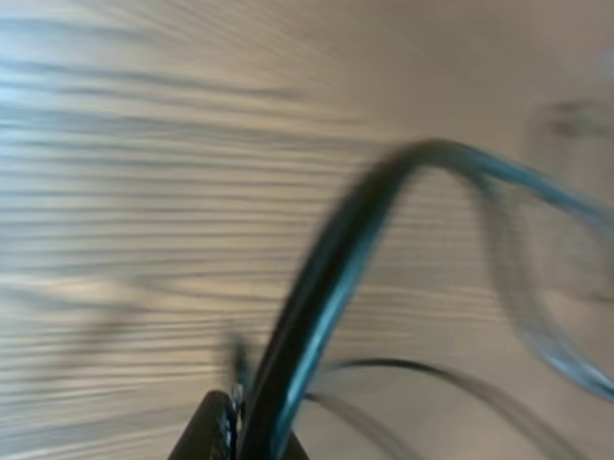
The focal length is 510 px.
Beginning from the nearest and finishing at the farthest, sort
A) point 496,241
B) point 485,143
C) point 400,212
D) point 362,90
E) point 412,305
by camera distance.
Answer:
1. point 362,90
2. point 400,212
3. point 412,305
4. point 485,143
5. point 496,241

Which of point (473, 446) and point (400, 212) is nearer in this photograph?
point (400, 212)

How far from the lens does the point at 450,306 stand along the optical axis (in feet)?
1.685

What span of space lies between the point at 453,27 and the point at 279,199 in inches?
9.65

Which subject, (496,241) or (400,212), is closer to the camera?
(400,212)

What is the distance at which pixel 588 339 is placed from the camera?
0.890 metres

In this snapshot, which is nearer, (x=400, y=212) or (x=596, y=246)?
(x=400, y=212)

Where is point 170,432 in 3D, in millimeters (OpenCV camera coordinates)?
(-77, 115, 275)

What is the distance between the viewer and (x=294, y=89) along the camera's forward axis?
1.033 ft

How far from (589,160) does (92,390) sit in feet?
2.536

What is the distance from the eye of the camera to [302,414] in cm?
36.3

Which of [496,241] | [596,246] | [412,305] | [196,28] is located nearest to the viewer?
[196,28]

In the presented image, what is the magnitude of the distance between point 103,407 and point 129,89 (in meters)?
0.158

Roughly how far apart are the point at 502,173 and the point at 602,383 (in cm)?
51.1

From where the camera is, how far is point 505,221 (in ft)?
1.933

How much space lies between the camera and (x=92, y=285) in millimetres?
230

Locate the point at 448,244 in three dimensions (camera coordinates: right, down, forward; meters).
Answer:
(0.131, 0.014, 0.493)

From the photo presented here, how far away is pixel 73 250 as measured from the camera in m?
0.220

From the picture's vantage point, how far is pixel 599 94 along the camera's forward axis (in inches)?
30.64

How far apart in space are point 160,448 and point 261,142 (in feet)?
0.604

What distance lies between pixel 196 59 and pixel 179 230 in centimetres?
8.9

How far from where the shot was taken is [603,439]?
2.827 feet

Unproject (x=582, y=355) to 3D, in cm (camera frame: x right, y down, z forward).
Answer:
(45.5, 20.9, 89.2)
